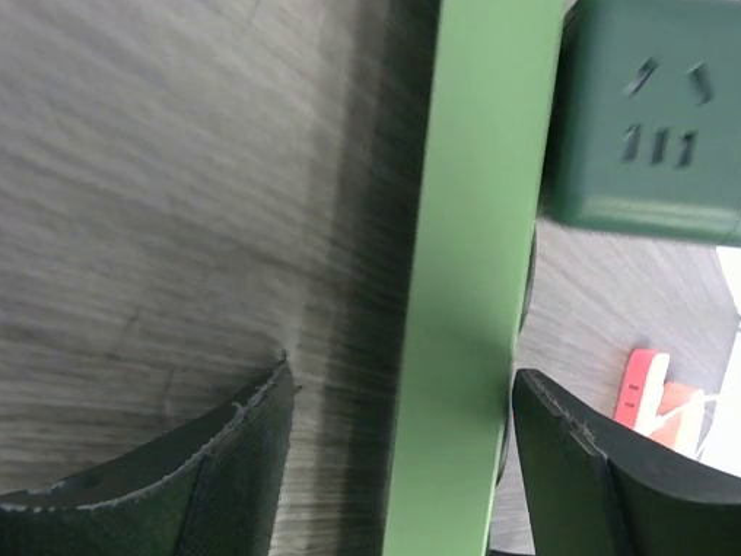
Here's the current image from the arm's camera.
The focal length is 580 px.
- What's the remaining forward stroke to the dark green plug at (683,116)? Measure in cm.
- approximately 3.2 cm
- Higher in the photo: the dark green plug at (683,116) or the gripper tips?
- the dark green plug at (683,116)
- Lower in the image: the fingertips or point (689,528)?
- point (689,528)
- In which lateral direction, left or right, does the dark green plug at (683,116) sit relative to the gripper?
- right
